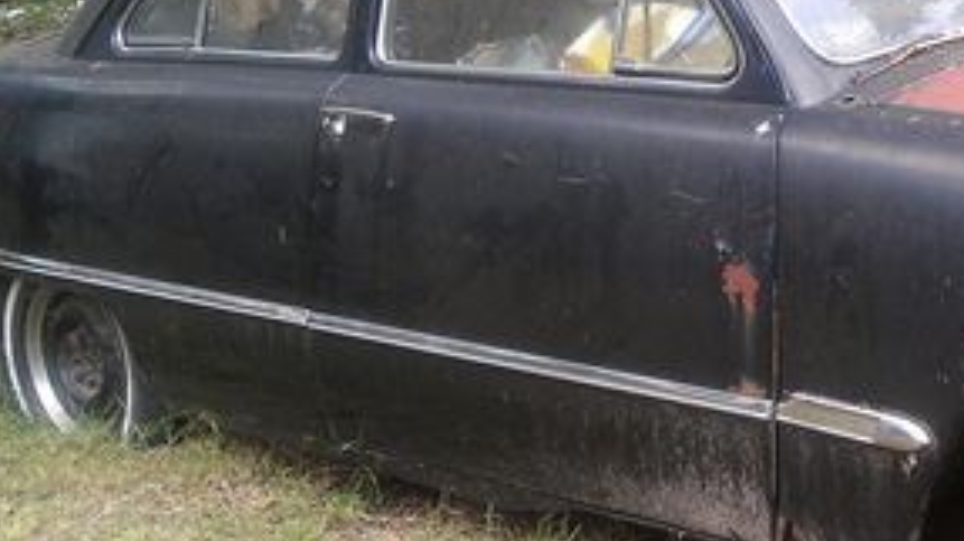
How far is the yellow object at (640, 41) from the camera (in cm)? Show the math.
Opposite edges: (564, 50), (729, 49)
Real span ≈ 33.8 cm
Apparent span = √((729 − 564)² + (50 − 49)²) = 165 px
Focal length ≈ 2140 px
Distance from the camera = focal length × real span / apparent span = 2140 × 33.8 / 165 = 438.4 cm
